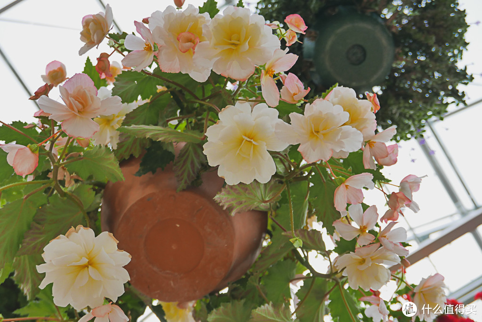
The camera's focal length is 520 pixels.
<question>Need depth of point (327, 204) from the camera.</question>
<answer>~71.9cm</answer>
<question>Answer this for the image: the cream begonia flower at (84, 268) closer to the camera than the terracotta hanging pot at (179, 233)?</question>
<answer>Yes</answer>
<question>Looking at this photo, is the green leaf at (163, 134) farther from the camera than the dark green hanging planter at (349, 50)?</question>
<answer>No</answer>
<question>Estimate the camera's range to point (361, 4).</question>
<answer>~134.1cm</answer>
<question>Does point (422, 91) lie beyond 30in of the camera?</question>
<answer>Yes</answer>
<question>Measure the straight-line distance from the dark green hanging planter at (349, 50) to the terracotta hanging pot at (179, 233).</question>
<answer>~82.7cm</answer>
